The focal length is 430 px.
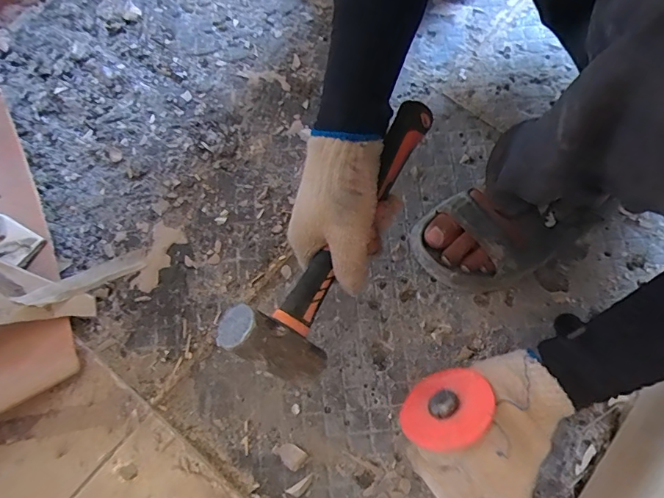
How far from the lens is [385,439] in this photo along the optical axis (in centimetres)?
44.3

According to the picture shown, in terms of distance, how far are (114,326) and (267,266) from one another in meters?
0.177

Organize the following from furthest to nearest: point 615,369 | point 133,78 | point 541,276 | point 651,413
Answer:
point 133,78 → point 541,276 → point 651,413 → point 615,369

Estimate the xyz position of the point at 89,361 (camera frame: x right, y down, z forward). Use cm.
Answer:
(-25.2, 11.8, 44.9)

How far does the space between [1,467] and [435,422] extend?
42.4cm

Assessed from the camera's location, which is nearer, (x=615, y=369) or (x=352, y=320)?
(x=615, y=369)

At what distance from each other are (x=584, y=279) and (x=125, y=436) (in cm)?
51.9

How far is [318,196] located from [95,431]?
1.080 ft

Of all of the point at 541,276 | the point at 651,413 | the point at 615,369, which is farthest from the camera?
the point at 541,276

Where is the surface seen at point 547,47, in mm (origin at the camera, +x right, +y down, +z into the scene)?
(287, -269, 576)

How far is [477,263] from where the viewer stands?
1.526ft

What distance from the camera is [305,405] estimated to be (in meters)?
0.451

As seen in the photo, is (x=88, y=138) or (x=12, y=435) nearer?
(x=12, y=435)

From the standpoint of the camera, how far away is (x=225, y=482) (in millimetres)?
425

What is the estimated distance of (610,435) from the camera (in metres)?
0.444

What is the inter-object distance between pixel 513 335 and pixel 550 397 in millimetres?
132

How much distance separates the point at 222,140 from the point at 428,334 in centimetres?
33.6

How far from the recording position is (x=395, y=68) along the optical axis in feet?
1.240

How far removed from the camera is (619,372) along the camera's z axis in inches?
13.34

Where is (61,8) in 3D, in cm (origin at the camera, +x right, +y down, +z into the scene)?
(-36.1, -32.0, 57.7)

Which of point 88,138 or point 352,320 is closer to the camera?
point 352,320

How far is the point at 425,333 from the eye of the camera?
46.9cm

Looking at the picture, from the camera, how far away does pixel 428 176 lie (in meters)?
0.524
